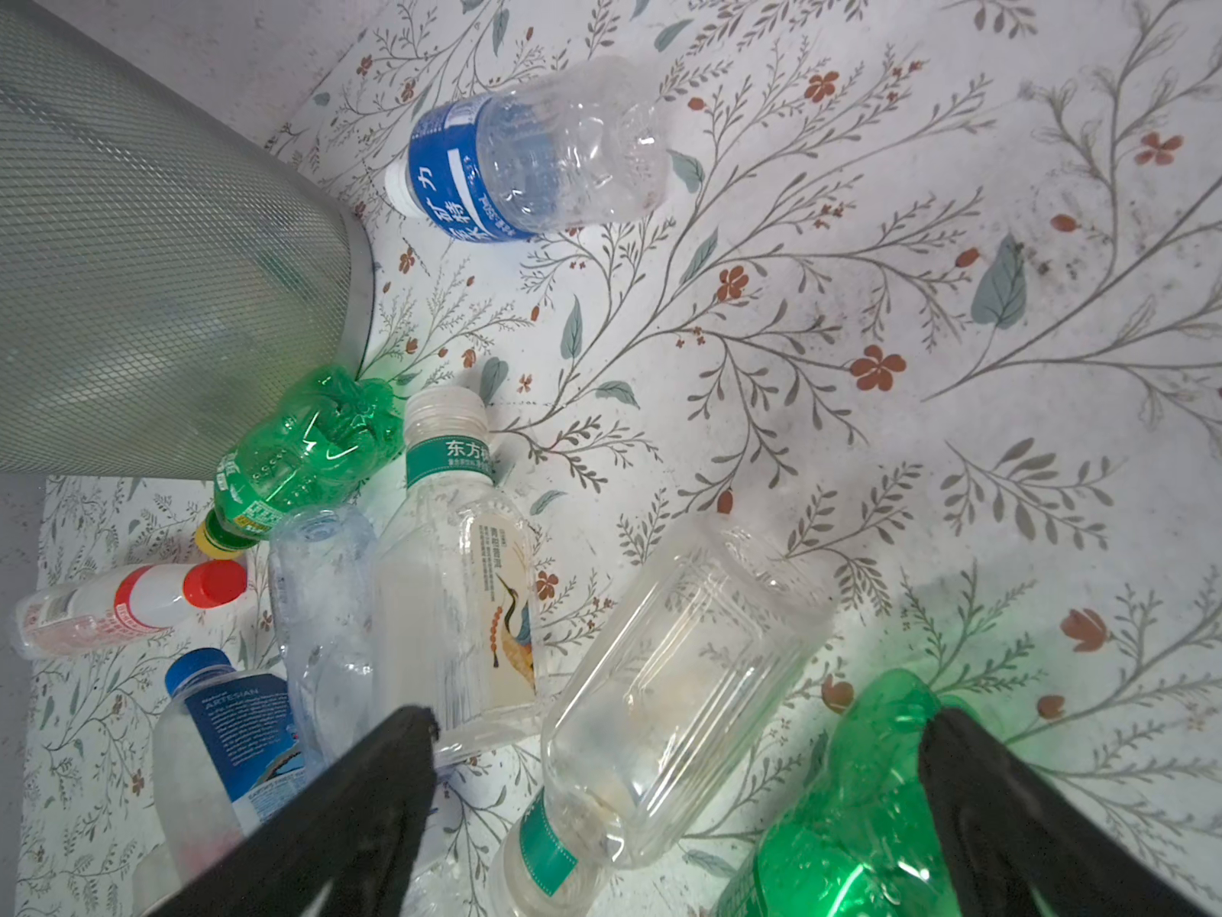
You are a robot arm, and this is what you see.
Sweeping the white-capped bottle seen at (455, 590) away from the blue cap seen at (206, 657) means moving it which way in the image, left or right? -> Right
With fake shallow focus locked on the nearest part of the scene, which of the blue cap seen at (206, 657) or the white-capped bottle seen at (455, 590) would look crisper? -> The white-capped bottle
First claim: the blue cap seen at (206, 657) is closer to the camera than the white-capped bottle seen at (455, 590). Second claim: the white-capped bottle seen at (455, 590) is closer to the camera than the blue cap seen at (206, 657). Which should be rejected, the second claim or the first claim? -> The first claim
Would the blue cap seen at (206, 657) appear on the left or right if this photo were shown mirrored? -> Right
